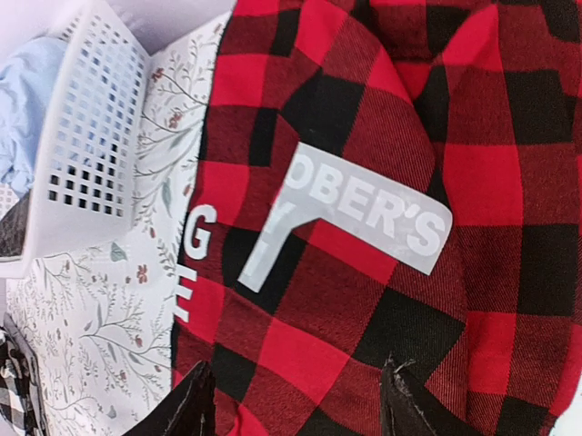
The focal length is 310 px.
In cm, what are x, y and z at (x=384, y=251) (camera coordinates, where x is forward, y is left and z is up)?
(11.9, -3.6, -1.4)

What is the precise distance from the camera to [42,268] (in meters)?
0.362

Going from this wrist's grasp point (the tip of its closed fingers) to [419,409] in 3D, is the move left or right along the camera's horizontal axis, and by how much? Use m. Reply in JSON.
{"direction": "right", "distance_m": 0.029}

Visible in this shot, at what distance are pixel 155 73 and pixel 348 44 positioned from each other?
8.88 inches

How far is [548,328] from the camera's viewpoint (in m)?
0.093

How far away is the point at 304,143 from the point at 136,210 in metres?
0.182

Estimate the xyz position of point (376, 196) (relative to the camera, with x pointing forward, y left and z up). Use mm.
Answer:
(122, -34, 8)

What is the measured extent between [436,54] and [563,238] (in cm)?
11.4

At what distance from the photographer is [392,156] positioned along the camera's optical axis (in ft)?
0.392

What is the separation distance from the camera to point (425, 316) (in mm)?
111

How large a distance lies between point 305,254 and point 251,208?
0.166 feet

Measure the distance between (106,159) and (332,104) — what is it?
7.16 inches

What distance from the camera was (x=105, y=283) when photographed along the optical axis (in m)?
0.264

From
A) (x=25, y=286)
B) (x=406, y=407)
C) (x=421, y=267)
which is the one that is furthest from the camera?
(x=25, y=286)

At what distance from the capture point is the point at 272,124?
172 millimetres

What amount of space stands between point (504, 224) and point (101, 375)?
1.214 feet

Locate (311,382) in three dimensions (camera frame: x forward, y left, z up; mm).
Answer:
(132, -9, -78)

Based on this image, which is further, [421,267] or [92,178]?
[92,178]

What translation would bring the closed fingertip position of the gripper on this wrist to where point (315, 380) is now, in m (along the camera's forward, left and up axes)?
(0.038, -0.009, -0.024)

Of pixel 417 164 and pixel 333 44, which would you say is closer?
pixel 417 164

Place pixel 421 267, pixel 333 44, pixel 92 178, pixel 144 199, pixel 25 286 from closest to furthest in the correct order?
1. pixel 421 267
2. pixel 333 44
3. pixel 92 178
4. pixel 144 199
5. pixel 25 286

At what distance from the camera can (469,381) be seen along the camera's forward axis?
0.359ft

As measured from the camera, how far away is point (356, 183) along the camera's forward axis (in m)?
0.127

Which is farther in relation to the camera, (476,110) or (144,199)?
(144,199)

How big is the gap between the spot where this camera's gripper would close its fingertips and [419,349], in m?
0.053

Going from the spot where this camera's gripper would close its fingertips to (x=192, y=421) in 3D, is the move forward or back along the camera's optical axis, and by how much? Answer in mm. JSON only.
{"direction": "back", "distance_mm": 23}

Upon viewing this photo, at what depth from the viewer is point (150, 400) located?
8.60 inches
